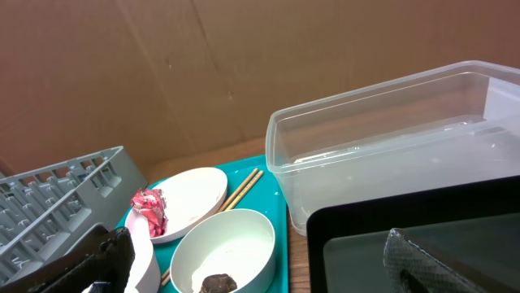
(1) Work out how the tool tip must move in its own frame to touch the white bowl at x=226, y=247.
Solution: 4.2 centimeters to the left, 18.9 centimeters down, 18.2 centimeters forward
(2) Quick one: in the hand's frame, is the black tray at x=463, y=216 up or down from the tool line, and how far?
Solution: 11.1 centimeters down
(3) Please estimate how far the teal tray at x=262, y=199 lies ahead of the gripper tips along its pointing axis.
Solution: Approx. 27.8 centimeters
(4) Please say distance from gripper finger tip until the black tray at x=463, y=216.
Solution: Approx. 28.3 centimeters
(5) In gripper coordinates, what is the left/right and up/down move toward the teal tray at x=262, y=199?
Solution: 0.6 centimeters to the right, 18.4 centimeters down
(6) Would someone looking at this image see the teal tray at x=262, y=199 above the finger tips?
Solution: Yes
